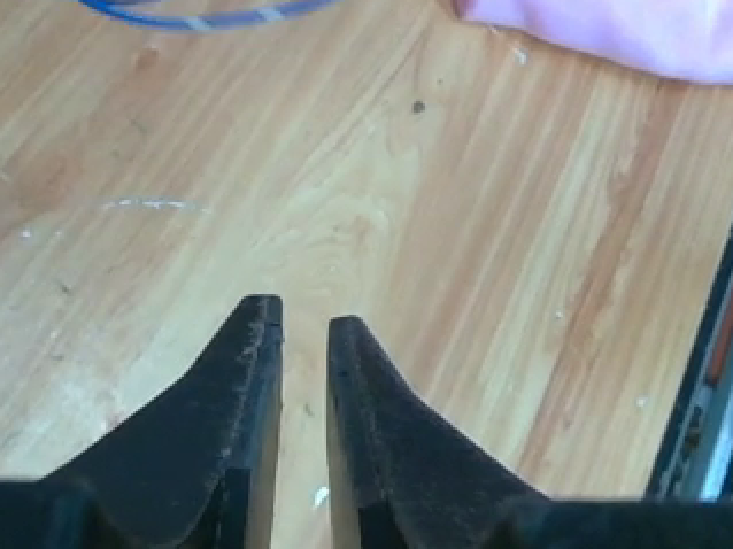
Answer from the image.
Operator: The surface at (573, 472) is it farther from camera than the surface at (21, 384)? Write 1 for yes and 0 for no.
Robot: 1
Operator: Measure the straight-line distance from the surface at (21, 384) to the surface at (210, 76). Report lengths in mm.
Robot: Roughly 108 millimeters.
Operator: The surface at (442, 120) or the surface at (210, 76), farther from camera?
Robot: Probably the surface at (442, 120).
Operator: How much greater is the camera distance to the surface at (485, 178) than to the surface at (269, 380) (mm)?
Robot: Looks like 246 millimeters.
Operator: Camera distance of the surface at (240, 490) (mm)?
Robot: Somewhere near 90 millimeters.
